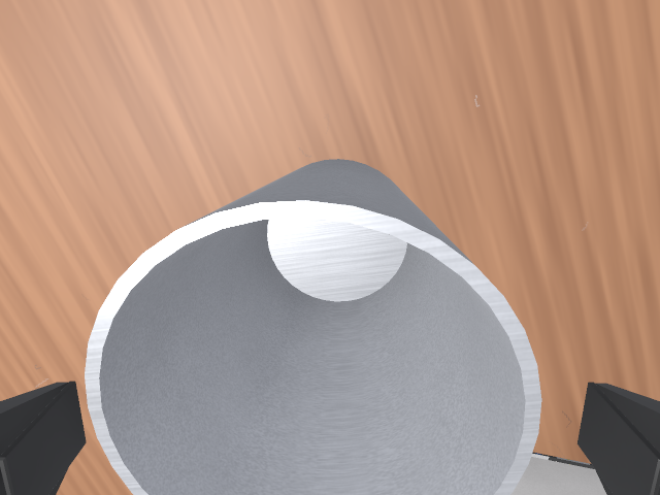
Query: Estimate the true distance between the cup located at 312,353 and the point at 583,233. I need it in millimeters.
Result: Approx. 118 mm.
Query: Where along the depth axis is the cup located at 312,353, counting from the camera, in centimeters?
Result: Approx. 17.7 cm.
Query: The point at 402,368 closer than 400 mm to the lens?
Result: Yes.
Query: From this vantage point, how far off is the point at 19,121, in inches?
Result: Approx. 7.6 in.
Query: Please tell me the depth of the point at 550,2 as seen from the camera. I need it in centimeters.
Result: Approx. 16.6 cm.
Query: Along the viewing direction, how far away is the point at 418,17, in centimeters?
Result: Approx. 17.0 cm.
